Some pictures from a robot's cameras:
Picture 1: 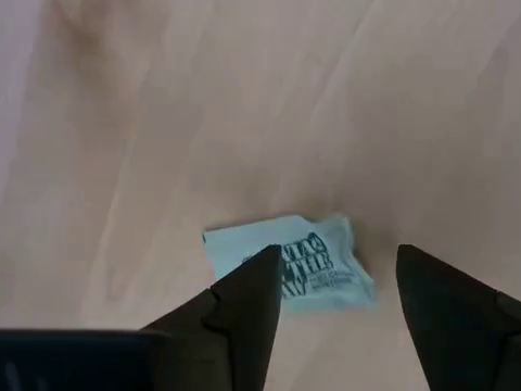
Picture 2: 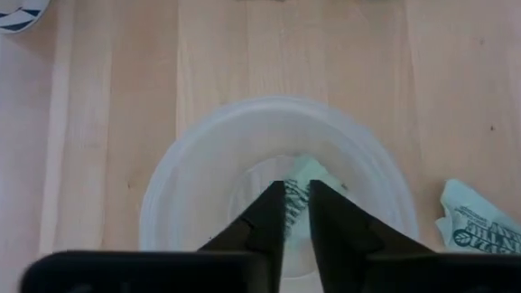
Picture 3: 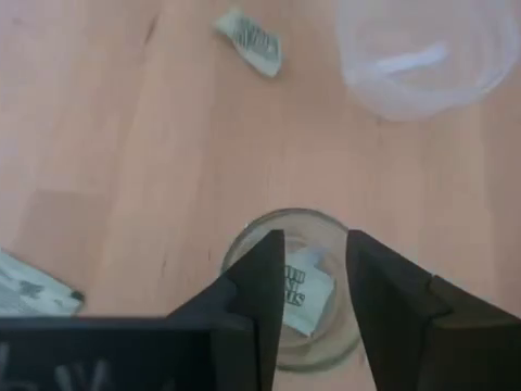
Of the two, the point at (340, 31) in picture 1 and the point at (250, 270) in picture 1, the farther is the point at (340, 31) in picture 1.
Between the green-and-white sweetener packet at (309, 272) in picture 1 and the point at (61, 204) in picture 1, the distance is 4.1 inches.
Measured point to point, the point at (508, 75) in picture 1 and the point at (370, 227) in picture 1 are 2.4 inches apart.
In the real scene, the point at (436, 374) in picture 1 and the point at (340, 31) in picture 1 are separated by 3.8 inches, point to point.
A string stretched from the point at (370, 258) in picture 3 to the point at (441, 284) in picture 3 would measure 0.7 inches.
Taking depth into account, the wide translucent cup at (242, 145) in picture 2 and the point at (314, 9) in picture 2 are 3.8 inches apart.
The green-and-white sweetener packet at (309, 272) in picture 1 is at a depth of 4.7 inches.
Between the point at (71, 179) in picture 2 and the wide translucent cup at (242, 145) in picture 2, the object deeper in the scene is the point at (71, 179) in picture 2.
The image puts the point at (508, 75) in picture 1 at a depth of 3.7 inches.
